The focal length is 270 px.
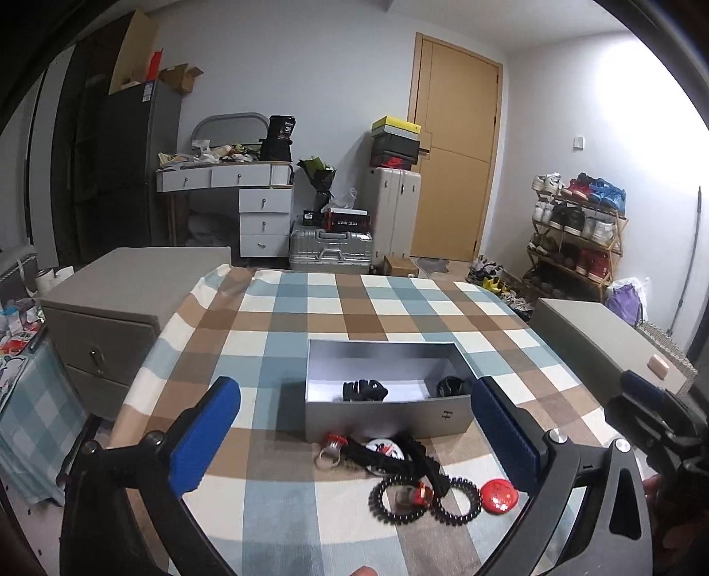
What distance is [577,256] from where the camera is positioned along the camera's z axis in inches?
47.37

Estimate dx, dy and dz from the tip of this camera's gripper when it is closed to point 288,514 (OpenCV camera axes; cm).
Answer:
(-5.7, 14.4, 4.4)

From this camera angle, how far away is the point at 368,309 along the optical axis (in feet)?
1.71

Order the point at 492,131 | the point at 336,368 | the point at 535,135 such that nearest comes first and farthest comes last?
the point at 336,368
the point at 535,135
the point at 492,131

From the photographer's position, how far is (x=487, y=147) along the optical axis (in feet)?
6.61

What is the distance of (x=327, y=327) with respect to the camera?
45.4 centimetres

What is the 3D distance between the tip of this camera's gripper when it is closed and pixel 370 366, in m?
0.21

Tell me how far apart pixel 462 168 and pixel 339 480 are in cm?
252.3

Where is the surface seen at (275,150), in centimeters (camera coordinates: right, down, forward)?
(-50.9, -96.8, 149.2)

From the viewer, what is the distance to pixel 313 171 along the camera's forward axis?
5.726 feet

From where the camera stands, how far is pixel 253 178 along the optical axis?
1478 millimetres

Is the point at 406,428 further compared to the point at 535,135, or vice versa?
the point at 535,135

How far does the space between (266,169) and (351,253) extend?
75.1 cm

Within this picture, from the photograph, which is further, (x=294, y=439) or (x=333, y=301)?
(x=333, y=301)

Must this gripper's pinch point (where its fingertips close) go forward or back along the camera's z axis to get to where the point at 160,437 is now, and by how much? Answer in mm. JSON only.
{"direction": "back", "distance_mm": 72}

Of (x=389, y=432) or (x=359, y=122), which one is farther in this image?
(x=359, y=122)

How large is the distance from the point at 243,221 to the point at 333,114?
43.43 inches

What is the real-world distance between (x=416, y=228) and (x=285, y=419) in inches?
89.51

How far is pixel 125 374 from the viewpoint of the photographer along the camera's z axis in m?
0.37

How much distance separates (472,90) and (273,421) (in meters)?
2.77

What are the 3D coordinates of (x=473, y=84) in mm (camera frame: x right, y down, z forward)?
(1080, -1989, 1707)

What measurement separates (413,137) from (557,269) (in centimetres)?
133.6

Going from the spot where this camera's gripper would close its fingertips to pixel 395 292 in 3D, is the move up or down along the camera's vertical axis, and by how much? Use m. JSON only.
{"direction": "up", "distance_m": 0.058}

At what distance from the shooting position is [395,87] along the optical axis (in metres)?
1.69

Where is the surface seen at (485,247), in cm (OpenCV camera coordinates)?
(128.4, -55.3, 245.0)

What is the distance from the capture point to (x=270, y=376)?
0.33 meters

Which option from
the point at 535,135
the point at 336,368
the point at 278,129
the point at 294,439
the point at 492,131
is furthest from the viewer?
the point at 492,131
